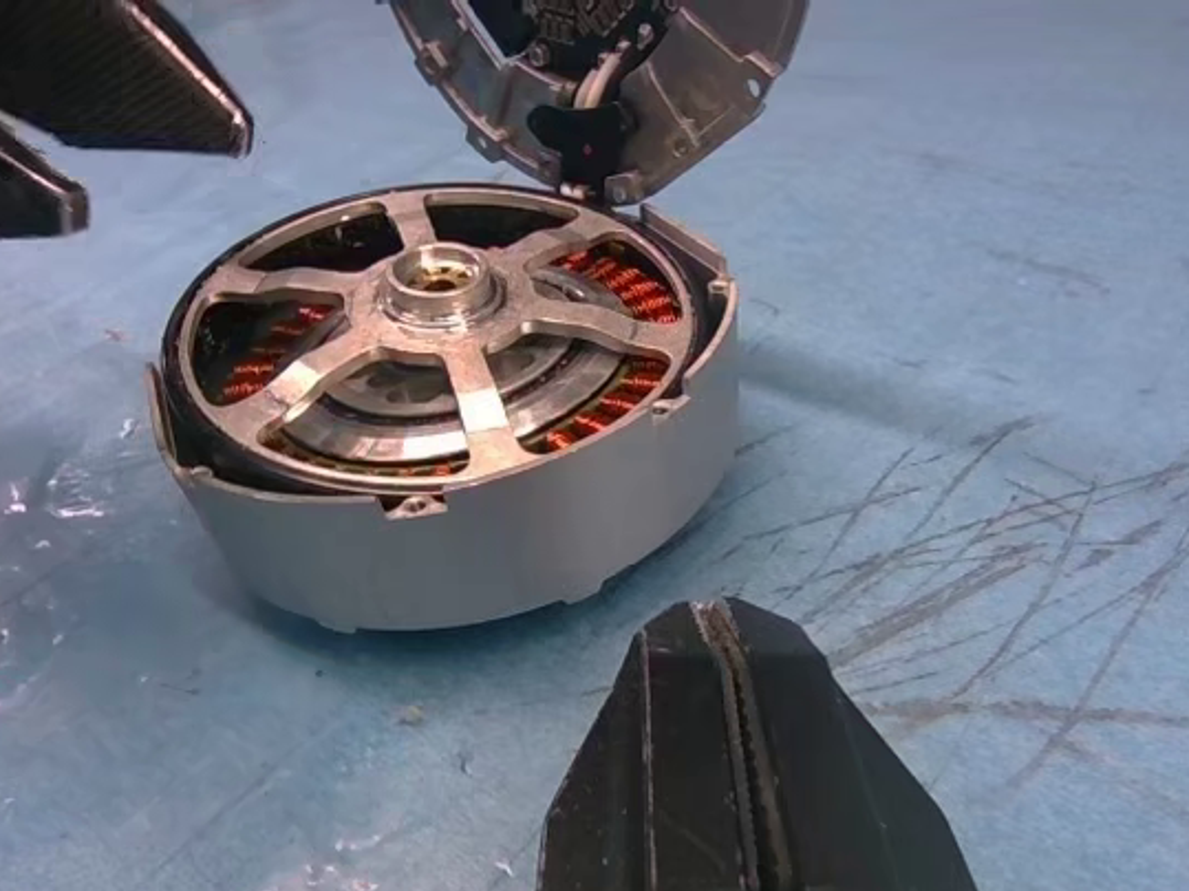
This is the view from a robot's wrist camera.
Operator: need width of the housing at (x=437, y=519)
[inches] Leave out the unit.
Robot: 3.6
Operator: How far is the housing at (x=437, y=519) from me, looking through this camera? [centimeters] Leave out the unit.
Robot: 11.6
